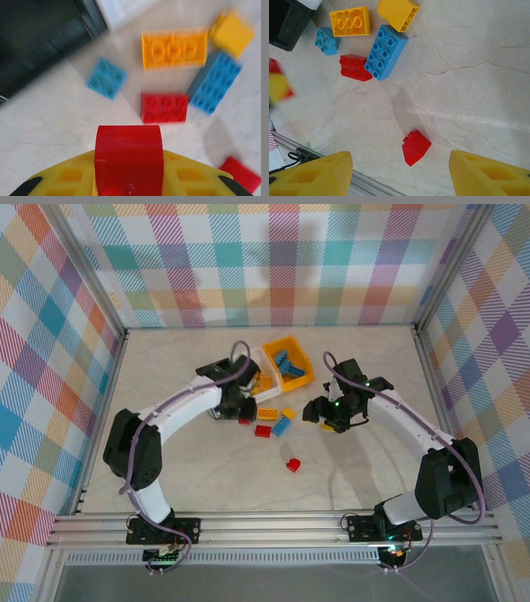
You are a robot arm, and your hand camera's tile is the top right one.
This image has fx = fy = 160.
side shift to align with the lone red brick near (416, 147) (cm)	2.3 to the right
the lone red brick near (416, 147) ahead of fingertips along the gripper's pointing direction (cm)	9.3
